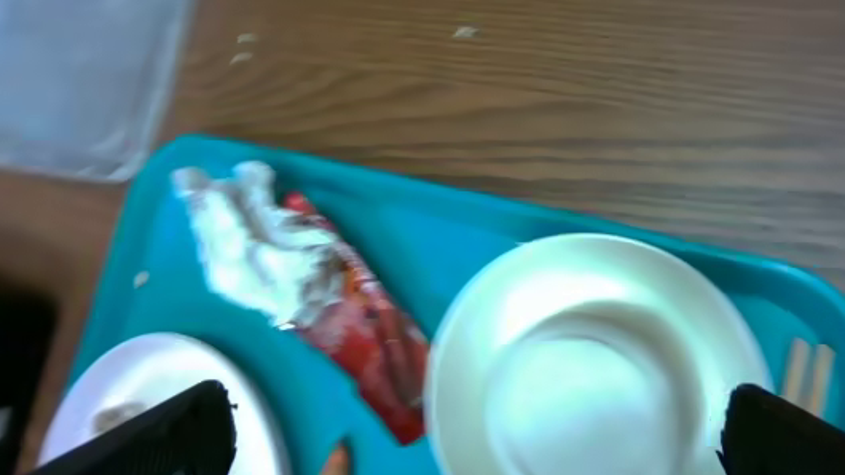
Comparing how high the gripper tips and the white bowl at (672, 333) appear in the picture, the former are lower.
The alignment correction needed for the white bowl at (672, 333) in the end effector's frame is 6.6 centimeters to the right and 3.7 centimeters down.
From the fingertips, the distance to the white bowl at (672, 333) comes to 10.5 centimeters.
